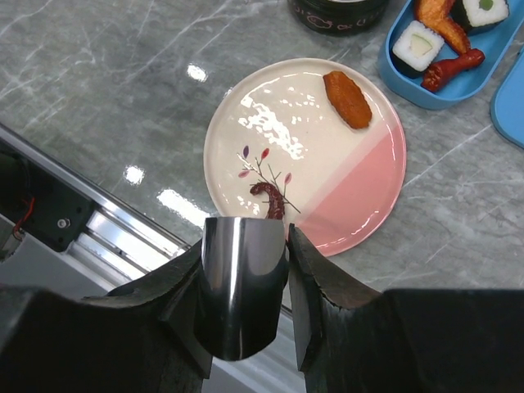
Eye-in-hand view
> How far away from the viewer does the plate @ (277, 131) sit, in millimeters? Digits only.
343
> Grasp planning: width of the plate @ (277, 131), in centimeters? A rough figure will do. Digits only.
21
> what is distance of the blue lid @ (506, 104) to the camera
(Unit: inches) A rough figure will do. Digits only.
13
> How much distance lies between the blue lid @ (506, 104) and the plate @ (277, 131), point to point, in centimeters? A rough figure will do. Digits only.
24
